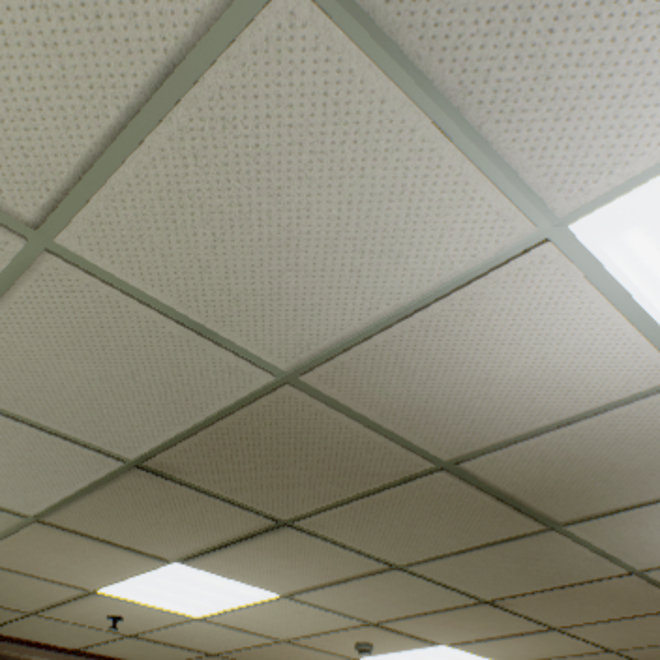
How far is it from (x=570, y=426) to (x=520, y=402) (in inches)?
12.1

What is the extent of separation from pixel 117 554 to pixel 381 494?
1.80m

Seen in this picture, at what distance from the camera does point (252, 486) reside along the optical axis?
2.94 metres

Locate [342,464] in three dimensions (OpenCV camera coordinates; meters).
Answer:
(0.03, 0.60, 2.78)

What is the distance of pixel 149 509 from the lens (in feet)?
10.2

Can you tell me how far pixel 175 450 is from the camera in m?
2.62

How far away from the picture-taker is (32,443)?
251 cm

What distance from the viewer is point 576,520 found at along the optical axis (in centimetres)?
343

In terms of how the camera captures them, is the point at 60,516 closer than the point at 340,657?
Yes

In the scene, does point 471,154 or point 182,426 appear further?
point 182,426

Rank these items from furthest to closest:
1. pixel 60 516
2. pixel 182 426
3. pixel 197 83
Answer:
pixel 60 516 > pixel 182 426 > pixel 197 83

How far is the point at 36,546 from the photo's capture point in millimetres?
3529

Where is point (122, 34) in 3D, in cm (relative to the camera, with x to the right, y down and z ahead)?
(-43, -62, 118)

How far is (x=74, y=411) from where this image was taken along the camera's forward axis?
7.61 feet

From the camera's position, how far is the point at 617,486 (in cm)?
307

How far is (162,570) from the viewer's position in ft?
12.9

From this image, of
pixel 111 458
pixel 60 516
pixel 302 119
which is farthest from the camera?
pixel 60 516

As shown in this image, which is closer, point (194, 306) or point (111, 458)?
point (194, 306)

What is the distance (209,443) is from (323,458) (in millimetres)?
519

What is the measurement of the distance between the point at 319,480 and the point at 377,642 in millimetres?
3382

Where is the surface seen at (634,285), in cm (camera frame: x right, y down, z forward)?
(87, -13, 194)

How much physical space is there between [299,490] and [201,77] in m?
2.18

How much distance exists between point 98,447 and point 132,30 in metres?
1.94
